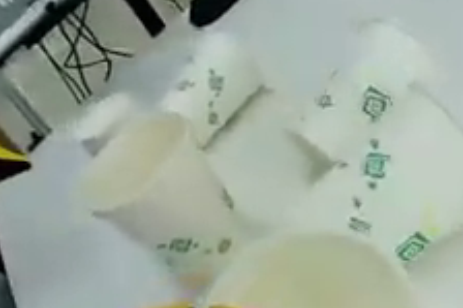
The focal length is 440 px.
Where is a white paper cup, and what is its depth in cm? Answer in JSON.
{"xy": [153, 185], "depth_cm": 20.5}
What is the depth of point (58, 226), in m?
0.41
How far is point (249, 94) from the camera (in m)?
0.38
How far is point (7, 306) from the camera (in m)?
0.35
